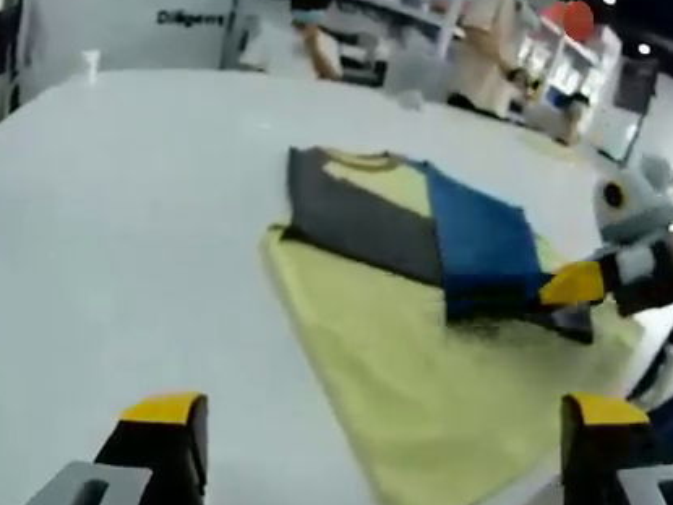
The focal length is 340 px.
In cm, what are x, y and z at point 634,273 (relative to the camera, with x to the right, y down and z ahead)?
(20.7, 1.6, 17.5)

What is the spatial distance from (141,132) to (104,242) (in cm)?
27.1

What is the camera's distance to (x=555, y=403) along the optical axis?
0.194 metres

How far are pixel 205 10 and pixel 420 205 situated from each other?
2644mm

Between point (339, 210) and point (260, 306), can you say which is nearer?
point (260, 306)

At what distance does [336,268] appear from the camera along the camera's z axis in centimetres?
27.2

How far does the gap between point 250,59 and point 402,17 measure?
1.720 metres

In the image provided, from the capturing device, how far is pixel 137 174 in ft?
1.092

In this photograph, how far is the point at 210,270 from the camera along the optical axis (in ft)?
0.797

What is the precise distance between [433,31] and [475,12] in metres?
1.608

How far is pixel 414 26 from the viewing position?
261.3 cm

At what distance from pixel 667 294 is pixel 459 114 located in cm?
116.7

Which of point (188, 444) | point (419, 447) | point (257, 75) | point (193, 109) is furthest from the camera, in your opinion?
point (257, 75)

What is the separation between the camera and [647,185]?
195 mm

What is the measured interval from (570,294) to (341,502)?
0.623ft

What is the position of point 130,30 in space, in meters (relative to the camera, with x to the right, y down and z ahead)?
(-1.595, -1.612, 1.834)

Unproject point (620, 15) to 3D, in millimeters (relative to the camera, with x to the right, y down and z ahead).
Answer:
(3632, -3207, 2561)

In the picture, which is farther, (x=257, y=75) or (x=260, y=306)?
(x=257, y=75)

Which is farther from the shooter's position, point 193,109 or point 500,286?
point 193,109

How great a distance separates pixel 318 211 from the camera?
1.073 ft

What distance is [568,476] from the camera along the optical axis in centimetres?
6.9

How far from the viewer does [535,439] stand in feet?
0.557

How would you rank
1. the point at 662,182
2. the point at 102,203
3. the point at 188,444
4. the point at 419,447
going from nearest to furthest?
1. the point at 188,444
2. the point at 419,447
3. the point at 662,182
4. the point at 102,203
